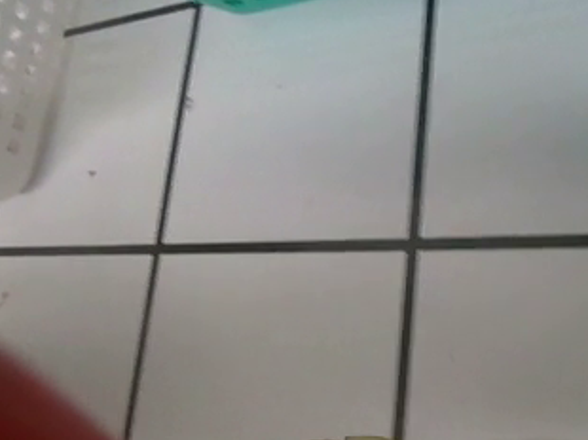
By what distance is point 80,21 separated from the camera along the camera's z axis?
1.094 ft

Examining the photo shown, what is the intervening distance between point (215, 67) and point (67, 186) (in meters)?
0.081

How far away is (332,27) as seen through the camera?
25.6cm

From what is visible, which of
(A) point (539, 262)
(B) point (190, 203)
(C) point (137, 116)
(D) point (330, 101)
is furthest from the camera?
(C) point (137, 116)

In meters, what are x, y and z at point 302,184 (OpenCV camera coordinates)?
(0.003, -0.012, 0.245)

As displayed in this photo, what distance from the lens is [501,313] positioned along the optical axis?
7.82 inches

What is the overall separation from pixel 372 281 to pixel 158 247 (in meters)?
0.088

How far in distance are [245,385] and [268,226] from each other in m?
0.051

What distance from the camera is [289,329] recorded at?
233 millimetres

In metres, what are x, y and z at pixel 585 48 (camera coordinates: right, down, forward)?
(0.082, -0.048, 0.205)

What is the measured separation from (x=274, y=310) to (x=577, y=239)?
3.75 inches

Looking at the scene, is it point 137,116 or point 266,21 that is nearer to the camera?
point 266,21

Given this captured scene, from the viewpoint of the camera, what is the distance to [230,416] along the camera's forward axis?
9.32 inches

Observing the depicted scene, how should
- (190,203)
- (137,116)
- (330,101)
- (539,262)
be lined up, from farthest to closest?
(137,116) > (190,203) > (330,101) > (539,262)

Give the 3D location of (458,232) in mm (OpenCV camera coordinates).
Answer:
(47, 3, 211)

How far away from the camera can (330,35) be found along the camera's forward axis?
0.838ft

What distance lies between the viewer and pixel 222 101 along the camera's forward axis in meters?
0.274

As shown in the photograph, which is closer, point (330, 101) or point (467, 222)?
point (467, 222)

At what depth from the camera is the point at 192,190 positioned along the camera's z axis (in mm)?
271

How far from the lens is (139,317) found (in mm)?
268

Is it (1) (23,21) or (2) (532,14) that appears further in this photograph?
(1) (23,21)

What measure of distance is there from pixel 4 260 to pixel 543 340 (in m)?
0.223

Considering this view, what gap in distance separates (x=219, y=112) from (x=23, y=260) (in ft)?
0.349
